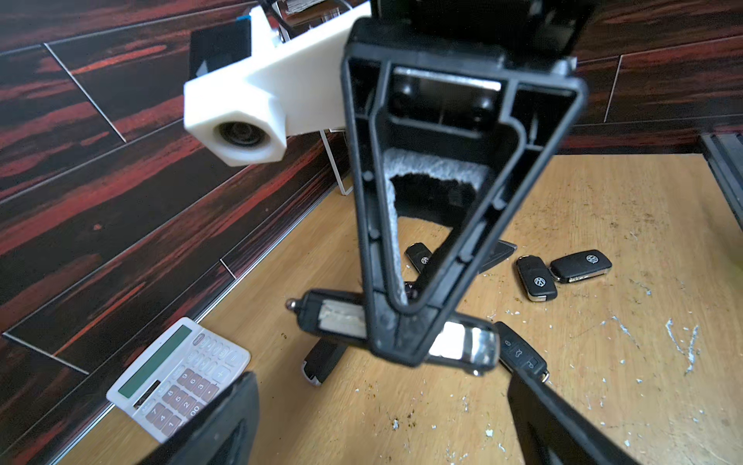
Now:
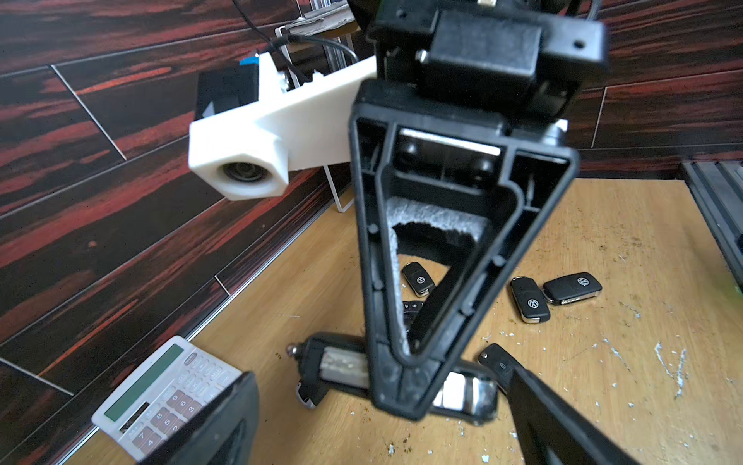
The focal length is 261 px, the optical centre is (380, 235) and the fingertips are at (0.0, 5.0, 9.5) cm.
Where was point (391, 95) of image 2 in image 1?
[385, 32]
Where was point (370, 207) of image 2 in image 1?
[365, 156]
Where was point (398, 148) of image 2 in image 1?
[392, 89]
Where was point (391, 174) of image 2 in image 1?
[386, 120]
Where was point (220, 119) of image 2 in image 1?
[214, 77]
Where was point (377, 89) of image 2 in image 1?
[370, 27]
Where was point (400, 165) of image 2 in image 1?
[395, 110]
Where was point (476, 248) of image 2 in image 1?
[477, 198]
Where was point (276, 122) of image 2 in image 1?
[270, 78]
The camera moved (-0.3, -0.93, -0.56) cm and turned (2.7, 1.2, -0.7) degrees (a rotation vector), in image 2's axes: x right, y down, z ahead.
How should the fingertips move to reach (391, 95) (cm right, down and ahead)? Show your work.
In image 1: (385, 32)
Lens distortion: small
Corrected for the turn = (385, 32) rotated by (-2.7, -1.2, 0.7) degrees = (382, 51)
Disparity in y = 51 - 95 = -44 px
Pixels from centre = 51 - 235 = -184 px
Depth = (focal length * move down - pixels from centre * move ahead) / disparity = (261 * (-0.93) - (-184) * (-0.56)) / (-44) = (-242.73 - 103.04) / (-44) = -345.77 / (-44) = 7.9 cm
Right of the camera: about 0.3 cm
Down from the camera: about -4.0 cm
From the fingertips = (right, down, depth) - fingertips = (0.3, -4.0, 7.9) - (0.0, 5.0, 9.5) = (0.3, -9.0, -1.6) cm
Between the fingers? no
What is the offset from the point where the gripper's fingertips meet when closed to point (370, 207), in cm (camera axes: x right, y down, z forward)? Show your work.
In image 1: (365, 156)
Lens distortion: small, but non-square pixels can throw off triangulation
Estimated depth: about 8.2 cm
Right of the camera = (x - centre x) * depth / focal length = (370 - 380) * 8.2 / 261 = -0.3 cm
Down from the camera = (y - centre y) * depth / focal length = (207 - 235) * 8.2 / 261 = -0.9 cm
From the fingertips = (right, down, depth) - fingertips = (-0.3, -0.9, 8.2) - (0.0, 5.0, 9.5) = (-0.3, -5.9, -1.3) cm
Between the fingers? no
